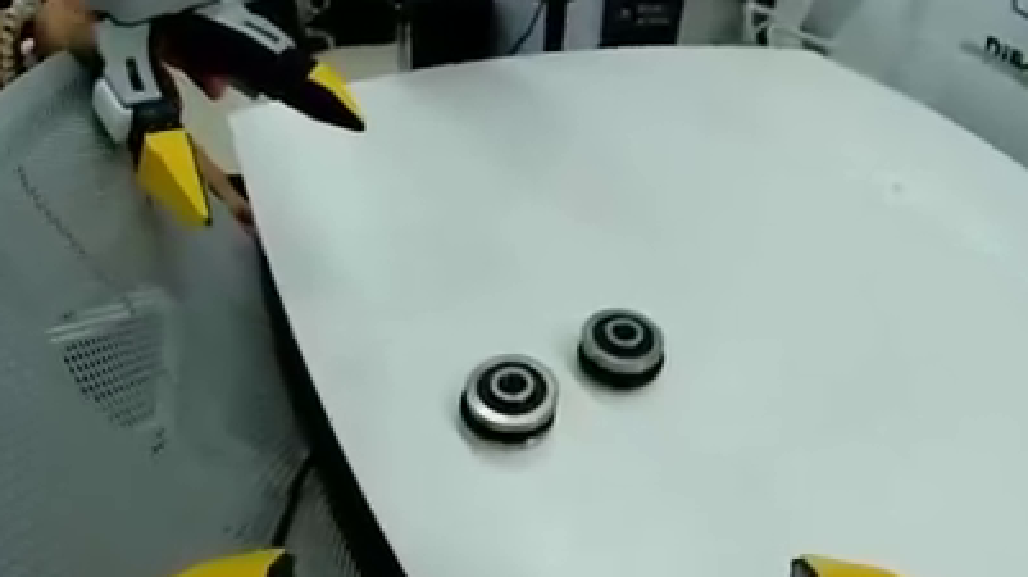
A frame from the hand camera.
<question>How much is the width of the small metal wheel near <511, 396>?</question>
<answer>42 millimetres</answer>
<question>Work out how far the small metal wheel near <511, 396> is from the camera's viewpoint.</question>
<answer>234 millimetres</answer>
